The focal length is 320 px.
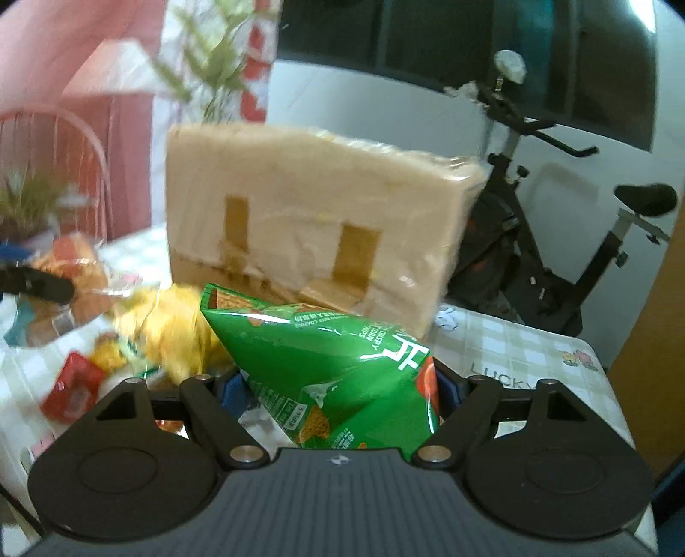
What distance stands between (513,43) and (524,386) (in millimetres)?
1922

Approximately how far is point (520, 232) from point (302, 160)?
1120 millimetres

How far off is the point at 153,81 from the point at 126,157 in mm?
173

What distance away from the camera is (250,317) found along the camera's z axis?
4.30 inches

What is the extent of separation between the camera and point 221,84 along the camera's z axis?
0.645 metres

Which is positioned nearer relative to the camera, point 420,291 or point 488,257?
point 420,291

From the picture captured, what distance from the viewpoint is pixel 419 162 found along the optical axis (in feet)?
0.587

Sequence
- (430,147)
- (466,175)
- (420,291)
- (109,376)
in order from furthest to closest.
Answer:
1. (430,147)
2. (109,376)
3. (420,291)
4. (466,175)

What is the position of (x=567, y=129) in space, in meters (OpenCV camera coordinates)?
(0.972, -0.654, 0.985)

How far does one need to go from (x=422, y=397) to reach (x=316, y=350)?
3.9 cm

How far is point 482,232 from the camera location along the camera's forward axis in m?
1.214

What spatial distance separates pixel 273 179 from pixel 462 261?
4.158 feet

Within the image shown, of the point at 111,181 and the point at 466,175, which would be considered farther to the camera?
the point at 111,181

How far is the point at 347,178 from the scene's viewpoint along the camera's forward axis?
0.197 metres

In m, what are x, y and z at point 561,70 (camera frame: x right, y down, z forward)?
(1.118, -1.068, 1.040)

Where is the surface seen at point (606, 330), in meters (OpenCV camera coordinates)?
(1.048, 0.183, 0.918)

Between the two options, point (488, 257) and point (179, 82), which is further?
point (488, 257)

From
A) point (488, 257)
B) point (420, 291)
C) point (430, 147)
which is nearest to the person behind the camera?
point (420, 291)

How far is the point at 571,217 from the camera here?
1.048 metres

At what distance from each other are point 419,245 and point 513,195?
1123 mm

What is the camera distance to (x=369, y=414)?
0.339ft

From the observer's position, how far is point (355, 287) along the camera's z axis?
225 mm

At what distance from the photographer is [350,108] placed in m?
1.157
